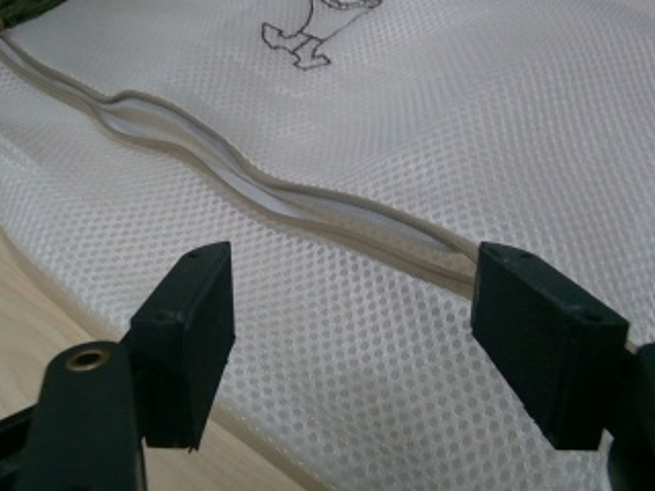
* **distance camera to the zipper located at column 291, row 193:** 18 centimeters
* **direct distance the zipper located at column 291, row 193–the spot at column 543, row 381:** 12 centimeters
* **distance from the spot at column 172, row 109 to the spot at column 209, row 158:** 3 centimeters
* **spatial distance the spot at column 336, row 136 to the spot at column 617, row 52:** 13 centimeters
